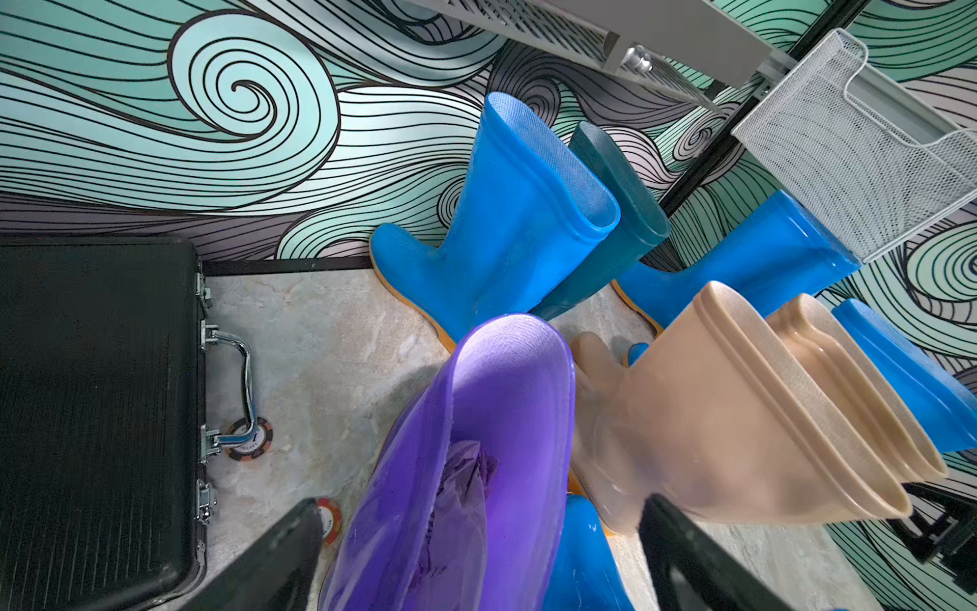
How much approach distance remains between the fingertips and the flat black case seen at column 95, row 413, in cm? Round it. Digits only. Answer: 13
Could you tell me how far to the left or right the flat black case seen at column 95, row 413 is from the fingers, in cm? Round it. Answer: left by 28
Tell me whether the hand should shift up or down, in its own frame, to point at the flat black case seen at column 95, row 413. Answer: down
